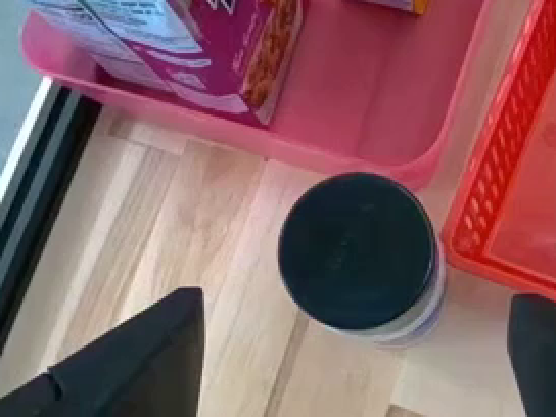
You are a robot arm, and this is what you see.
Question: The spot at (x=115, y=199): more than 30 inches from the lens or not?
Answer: No.

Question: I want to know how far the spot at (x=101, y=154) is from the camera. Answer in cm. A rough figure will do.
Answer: 34 centimetres.

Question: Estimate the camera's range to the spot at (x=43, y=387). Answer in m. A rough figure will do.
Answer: 0.07 metres.

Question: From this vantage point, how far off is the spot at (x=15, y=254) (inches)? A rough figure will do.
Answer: 13 inches.

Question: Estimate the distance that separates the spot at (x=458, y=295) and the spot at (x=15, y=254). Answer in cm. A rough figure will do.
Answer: 21 centimetres.

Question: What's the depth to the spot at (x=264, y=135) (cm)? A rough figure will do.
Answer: 28 centimetres.

